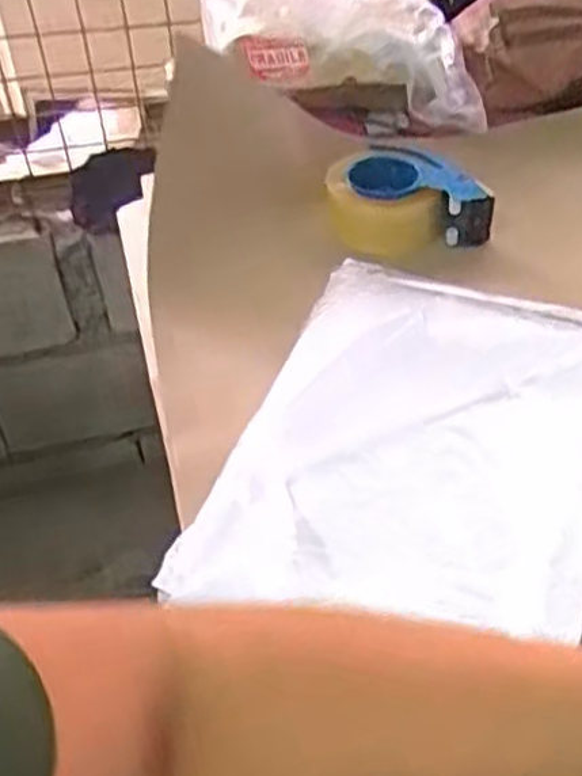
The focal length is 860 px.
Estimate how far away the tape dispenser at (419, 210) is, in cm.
92.5
